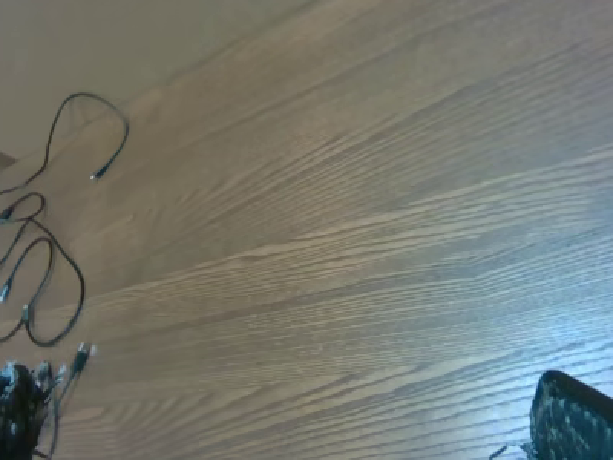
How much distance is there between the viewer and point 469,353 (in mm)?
445

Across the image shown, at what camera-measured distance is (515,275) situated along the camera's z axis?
44.7 cm

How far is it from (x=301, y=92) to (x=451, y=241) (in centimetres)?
30.9

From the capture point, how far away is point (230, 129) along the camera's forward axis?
722 mm

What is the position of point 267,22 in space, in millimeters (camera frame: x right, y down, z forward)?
(-61, -325, 763)

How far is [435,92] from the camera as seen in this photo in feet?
1.833

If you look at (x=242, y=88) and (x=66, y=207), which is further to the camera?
(x=66, y=207)

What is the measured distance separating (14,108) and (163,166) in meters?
0.384

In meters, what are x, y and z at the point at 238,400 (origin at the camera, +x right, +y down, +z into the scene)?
(-0.076, 0.188, 0.553)

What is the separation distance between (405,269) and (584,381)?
179mm

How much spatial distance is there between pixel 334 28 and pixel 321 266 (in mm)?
345

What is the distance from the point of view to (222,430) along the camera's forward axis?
551 mm

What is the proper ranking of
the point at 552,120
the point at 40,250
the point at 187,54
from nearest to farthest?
the point at 552,120 < the point at 187,54 < the point at 40,250

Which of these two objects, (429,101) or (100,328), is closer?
(429,101)

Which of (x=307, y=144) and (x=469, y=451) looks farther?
(x=307, y=144)

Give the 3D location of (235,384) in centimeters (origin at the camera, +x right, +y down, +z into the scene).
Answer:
(-8.0, 17.3, 56.3)

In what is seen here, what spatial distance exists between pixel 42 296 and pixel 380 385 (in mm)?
625

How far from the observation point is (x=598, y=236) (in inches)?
16.68

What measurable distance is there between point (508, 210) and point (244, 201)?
329 millimetres

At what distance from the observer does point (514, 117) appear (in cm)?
50.0

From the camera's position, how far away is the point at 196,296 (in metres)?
0.640

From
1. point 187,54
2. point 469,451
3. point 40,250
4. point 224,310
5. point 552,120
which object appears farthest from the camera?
point 40,250

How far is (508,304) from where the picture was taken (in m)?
0.443
